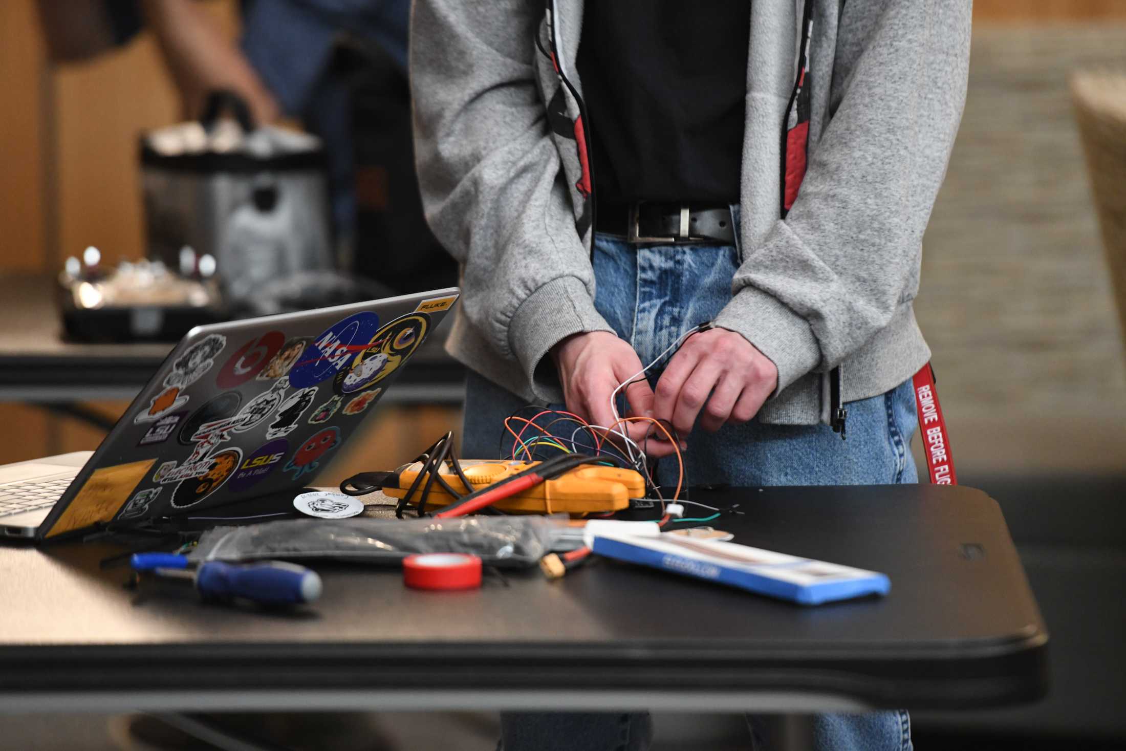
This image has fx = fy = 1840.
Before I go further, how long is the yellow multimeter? 17 cm
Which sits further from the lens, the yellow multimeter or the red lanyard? the red lanyard
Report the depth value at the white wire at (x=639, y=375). 134 cm
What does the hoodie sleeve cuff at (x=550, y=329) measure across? 9 cm
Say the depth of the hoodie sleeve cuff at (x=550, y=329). 140 cm
